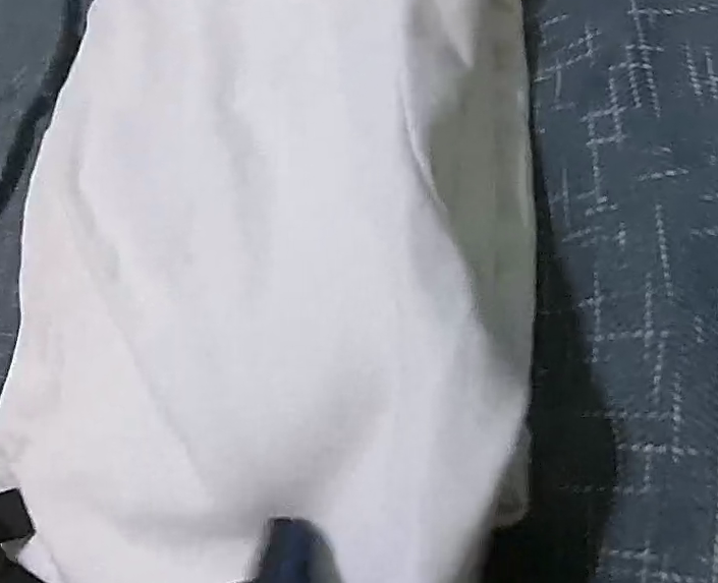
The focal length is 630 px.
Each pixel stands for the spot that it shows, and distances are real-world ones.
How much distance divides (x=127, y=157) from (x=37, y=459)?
0.111 metres

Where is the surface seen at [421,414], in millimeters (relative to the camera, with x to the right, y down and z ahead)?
(10, 19, 95)

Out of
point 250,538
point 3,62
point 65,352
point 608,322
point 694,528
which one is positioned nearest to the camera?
point 694,528

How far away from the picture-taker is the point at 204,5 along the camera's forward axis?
0.178 meters

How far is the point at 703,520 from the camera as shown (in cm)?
8.0

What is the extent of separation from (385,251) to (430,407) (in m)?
0.029

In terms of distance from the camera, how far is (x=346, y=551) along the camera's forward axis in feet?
0.336

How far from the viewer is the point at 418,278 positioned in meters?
0.101

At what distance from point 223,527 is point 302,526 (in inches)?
1.08

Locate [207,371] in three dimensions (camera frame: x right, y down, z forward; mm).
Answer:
(-35, 18, 138)

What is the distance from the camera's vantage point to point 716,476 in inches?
3.20

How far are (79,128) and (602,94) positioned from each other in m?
0.189

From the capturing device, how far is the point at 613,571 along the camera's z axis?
87 millimetres

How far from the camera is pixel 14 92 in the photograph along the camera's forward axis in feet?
1.248

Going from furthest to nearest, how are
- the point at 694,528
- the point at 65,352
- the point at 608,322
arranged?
the point at 65,352, the point at 608,322, the point at 694,528

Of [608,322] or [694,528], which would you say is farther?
[608,322]

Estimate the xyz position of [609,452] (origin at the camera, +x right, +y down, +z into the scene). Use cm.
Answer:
(4.2, 2.6, 9.4)

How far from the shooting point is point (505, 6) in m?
0.131

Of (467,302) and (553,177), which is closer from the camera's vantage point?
(467,302)

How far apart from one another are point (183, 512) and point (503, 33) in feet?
0.438

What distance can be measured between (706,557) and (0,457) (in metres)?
0.243

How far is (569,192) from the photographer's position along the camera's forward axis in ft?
0.376

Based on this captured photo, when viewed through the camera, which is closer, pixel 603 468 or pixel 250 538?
pixel 603 468
